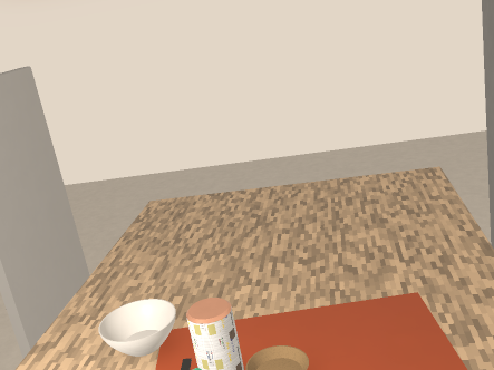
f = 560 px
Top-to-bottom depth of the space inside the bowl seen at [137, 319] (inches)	2
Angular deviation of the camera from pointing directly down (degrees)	72
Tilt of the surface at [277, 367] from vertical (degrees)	90
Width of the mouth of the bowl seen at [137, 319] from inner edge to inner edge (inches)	5
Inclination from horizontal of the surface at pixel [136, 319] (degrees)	54
